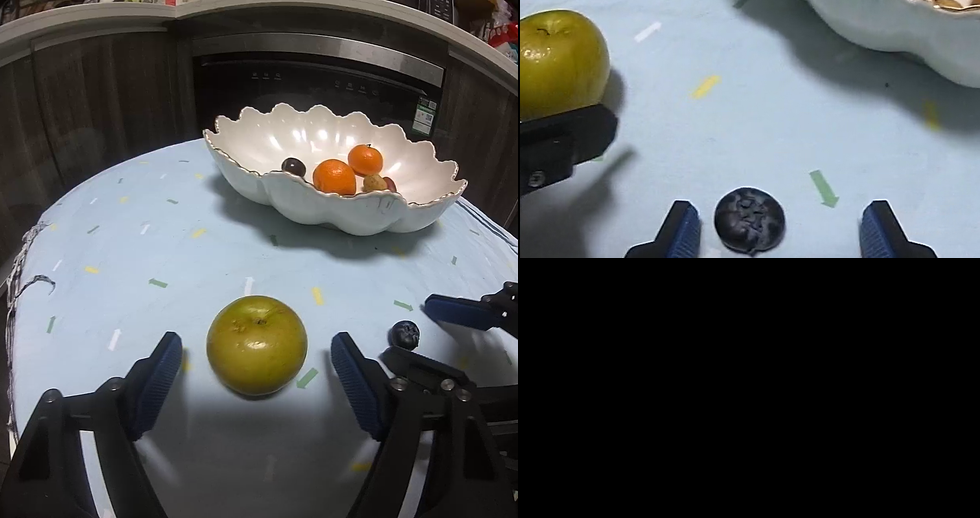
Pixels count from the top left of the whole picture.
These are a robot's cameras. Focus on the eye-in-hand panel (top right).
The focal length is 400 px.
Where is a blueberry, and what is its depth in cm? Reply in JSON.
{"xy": [750, 218], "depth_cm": 11.7}
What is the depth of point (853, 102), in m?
0.165
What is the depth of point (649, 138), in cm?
14.7
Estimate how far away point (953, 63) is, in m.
0.134
